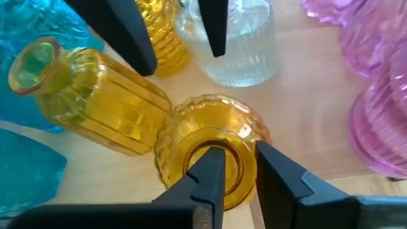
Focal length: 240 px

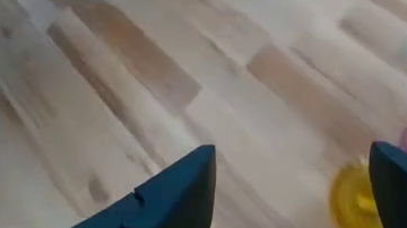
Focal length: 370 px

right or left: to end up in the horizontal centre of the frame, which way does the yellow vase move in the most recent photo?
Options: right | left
left

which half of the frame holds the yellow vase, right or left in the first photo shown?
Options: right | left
left

